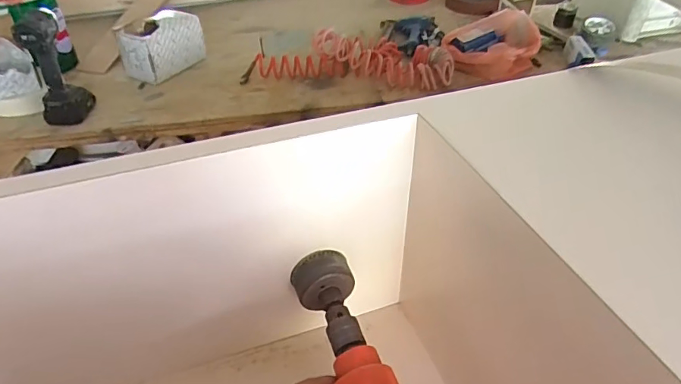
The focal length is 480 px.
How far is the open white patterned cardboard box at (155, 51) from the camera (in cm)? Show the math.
Opposite edges: (122, 64), (202, 28)
True size ≈ 22.9 cm
Size in pixels = √((202 - 122)² + (64 - 28)²) = 88 px
Distance = focal length × true size / size in pixels = 480 × 22.9 / 88 = 124.9 cm
